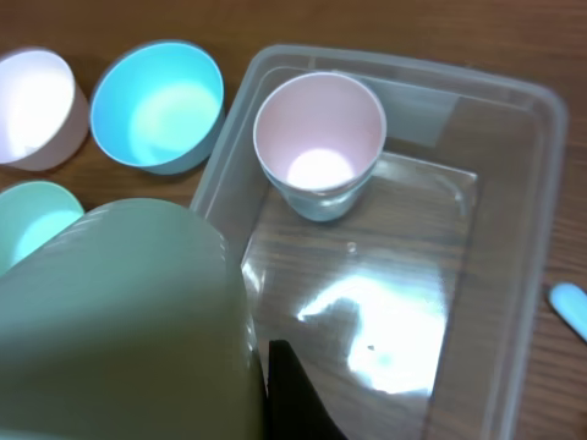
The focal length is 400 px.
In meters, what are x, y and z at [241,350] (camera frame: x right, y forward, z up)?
(-0.012, 0.087, -0.029)

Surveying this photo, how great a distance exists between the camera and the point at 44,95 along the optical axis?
380mm

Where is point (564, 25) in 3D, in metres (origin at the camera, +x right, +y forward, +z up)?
(0.228, 0.356, 0.165)

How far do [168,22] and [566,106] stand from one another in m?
0.379

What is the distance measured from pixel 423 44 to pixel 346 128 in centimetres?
17.4

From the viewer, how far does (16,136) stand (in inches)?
14.95

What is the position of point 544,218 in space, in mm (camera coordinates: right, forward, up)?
(126, 212, 1)

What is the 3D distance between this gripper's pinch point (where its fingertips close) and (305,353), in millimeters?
216

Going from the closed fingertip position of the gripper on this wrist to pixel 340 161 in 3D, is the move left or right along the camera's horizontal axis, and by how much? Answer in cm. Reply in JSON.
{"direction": "right", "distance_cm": 3.9}

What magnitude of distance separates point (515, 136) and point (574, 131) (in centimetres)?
10.3

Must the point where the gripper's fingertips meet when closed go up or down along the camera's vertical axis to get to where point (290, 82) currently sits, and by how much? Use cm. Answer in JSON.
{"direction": "up", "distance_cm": 11.8}

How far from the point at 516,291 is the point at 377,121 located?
0.374 feet

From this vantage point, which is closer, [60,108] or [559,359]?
[559,359]

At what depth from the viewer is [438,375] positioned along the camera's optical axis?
286 mm

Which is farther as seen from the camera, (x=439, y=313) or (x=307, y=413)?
(x=439, y=313)

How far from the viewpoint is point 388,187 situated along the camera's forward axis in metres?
0.329

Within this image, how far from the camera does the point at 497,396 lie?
0.635ft

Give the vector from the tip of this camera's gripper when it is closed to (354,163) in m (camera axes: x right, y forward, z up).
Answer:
(0.046, 0.158, 0.070)

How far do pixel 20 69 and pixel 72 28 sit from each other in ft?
0.307

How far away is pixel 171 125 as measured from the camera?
0.371 metres

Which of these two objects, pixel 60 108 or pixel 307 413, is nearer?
pixel 307 413

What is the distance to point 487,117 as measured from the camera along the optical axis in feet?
0.861

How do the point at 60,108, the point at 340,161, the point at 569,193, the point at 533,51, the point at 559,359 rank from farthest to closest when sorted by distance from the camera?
the point at 60,108, the point at 533,51, the point at 569,193, the point at 559,359, the point at 340,161

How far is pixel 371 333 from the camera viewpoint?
0.980ft

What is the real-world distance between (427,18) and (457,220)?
194 millimetres

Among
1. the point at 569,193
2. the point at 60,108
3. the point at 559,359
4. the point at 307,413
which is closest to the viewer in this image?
the point at 307,413

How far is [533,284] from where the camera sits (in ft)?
0.667
